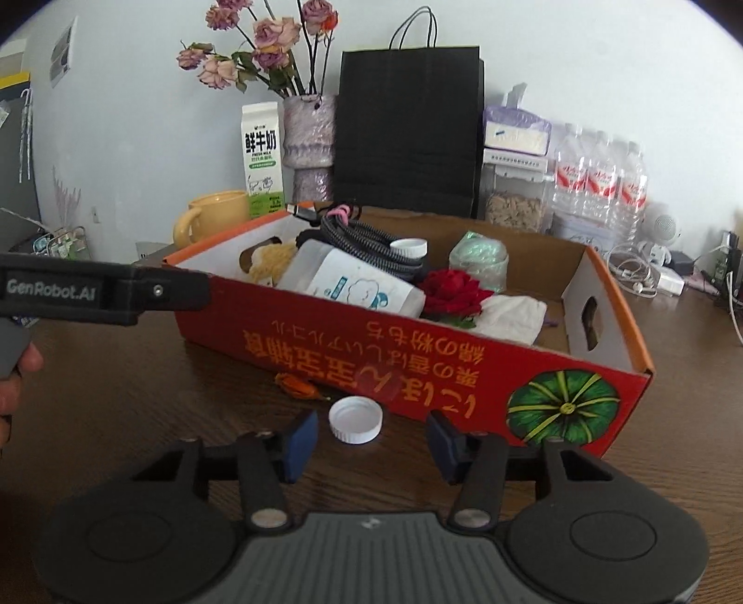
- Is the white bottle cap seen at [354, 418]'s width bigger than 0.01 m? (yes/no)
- yes
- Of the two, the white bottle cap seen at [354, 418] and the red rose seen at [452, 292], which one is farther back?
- the red rose
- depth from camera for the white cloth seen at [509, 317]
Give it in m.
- 0.245 m
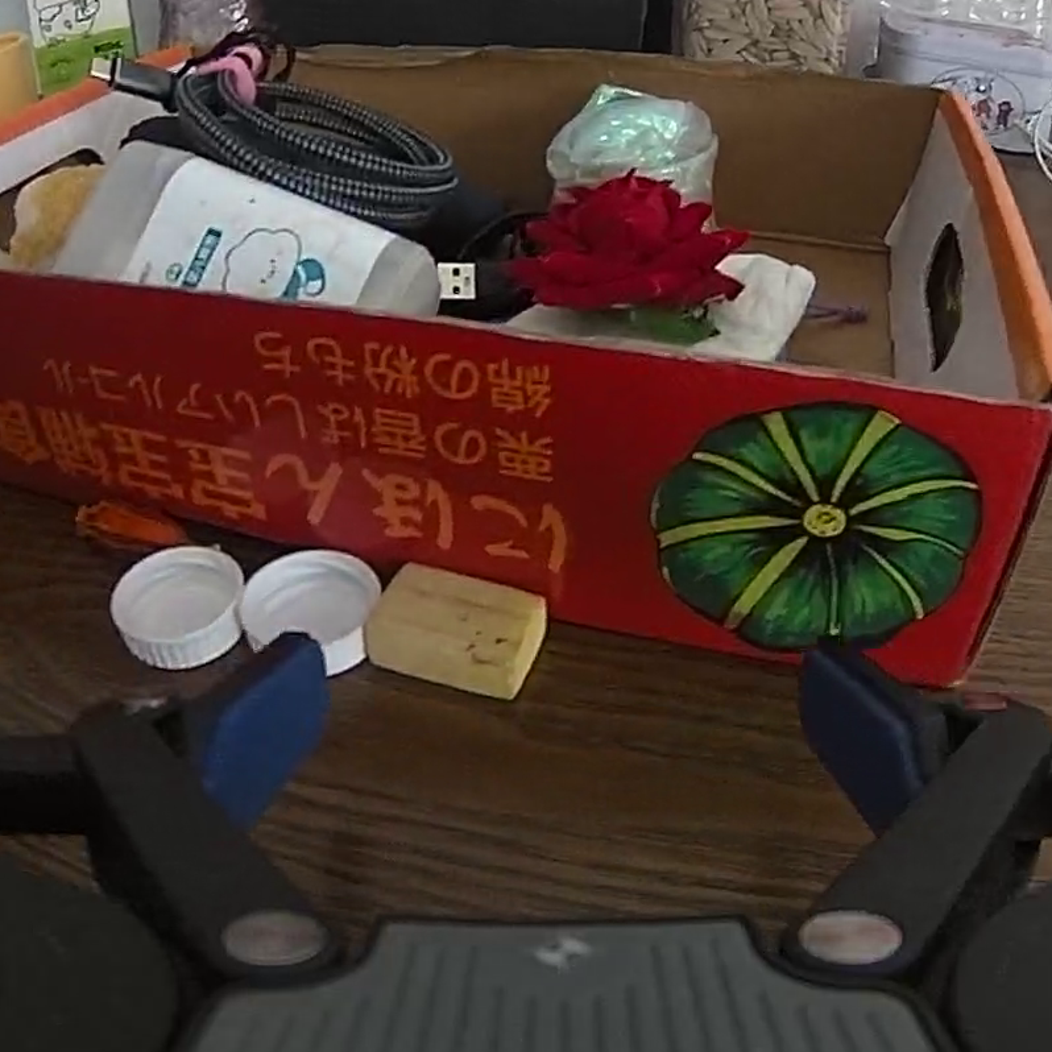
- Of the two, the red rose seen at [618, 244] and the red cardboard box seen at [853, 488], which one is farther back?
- the red rose
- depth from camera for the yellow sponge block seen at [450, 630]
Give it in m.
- 0.190 m
